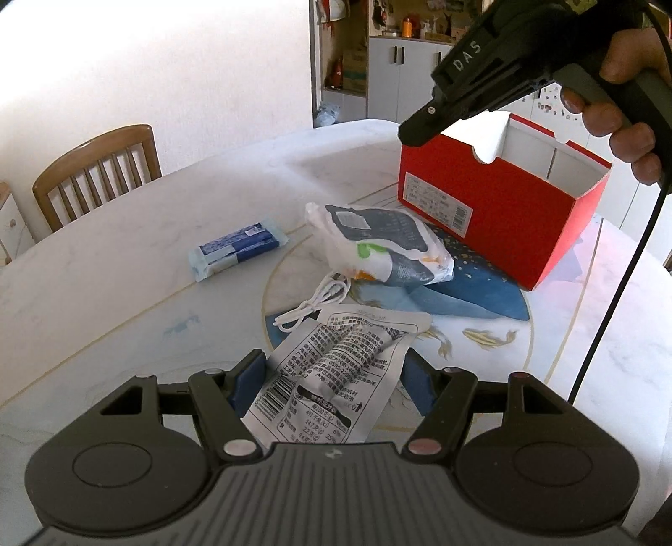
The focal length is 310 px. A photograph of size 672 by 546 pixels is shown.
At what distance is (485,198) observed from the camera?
10.46 inches

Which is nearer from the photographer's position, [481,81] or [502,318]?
[481,81]

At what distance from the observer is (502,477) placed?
4.6cm

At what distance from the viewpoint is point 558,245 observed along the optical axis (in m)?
0.229

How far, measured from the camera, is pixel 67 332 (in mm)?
226

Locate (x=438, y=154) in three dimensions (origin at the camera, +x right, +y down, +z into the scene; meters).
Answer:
(0.105, -0.130, 0.288)

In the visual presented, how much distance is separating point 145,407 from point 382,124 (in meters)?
0.683

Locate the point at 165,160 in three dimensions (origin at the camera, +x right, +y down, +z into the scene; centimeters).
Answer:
(-55.6, -40.3, 87.6)

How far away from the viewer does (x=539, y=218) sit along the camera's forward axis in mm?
224

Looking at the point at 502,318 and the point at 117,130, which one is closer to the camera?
the point at 502,318

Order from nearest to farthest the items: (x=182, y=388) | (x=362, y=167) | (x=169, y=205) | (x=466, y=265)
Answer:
1. (x=182, y=388)
2. (x=466, y=265)
3. (x=169, y=205)
4. (x=362, y=167)

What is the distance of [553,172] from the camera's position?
0.392 m

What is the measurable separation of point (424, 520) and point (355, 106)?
282.9 centimetres

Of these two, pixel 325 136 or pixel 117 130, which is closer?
pixel 325 136

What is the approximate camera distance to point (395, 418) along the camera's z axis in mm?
186

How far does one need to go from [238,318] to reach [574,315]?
0.311m

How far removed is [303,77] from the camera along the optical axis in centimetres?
101.4

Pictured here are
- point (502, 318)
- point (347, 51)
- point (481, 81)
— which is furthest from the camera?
point (347, 51)

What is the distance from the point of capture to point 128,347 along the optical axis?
0.220m

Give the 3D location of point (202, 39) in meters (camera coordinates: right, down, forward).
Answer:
(-0.410, -0.756, 0.697)

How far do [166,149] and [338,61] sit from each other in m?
2.151

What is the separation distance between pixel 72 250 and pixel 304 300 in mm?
346

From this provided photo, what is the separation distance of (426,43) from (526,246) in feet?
7.035
